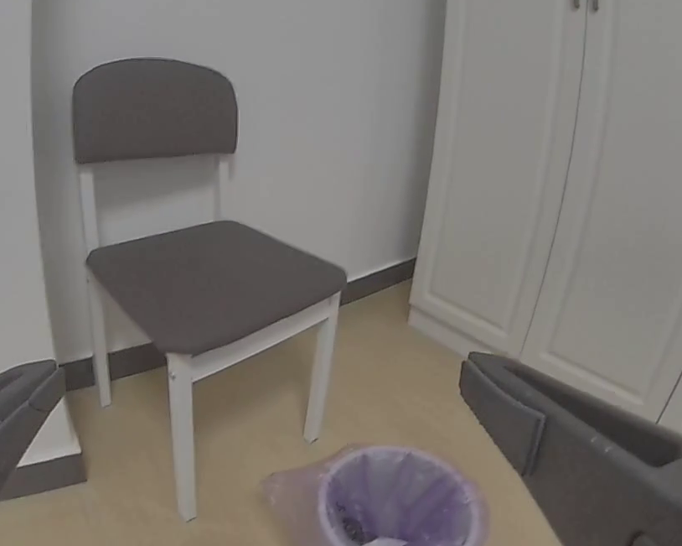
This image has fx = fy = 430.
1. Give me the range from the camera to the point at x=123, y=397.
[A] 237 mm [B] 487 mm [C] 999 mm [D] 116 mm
C
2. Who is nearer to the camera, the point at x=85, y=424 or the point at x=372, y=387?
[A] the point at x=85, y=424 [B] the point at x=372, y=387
A
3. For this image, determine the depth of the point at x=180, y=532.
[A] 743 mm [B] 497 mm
A
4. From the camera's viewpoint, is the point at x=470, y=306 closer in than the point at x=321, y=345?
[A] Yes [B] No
B
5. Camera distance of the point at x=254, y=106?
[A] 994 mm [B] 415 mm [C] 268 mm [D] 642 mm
A
